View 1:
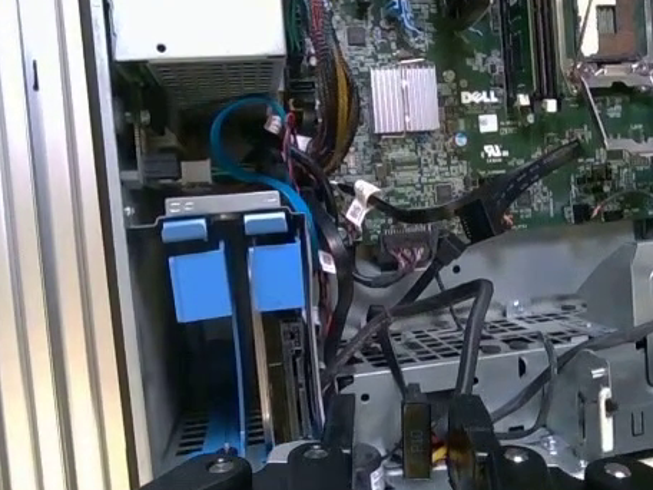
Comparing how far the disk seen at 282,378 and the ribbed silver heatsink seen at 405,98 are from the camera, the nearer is the disk.
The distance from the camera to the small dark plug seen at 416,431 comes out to 15.7 centimetres.
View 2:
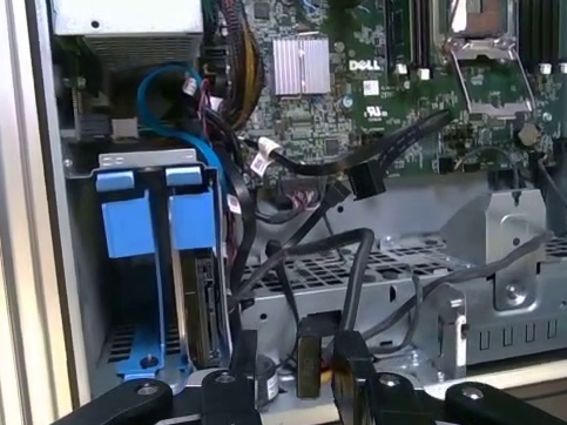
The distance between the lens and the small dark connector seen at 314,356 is 16.2 centimetres.
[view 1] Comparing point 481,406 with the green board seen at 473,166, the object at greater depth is the green board seen at 473,166.
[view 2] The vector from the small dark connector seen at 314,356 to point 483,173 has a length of 32.0 centimetres.
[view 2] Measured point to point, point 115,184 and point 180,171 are 2.9 centimetres apart.
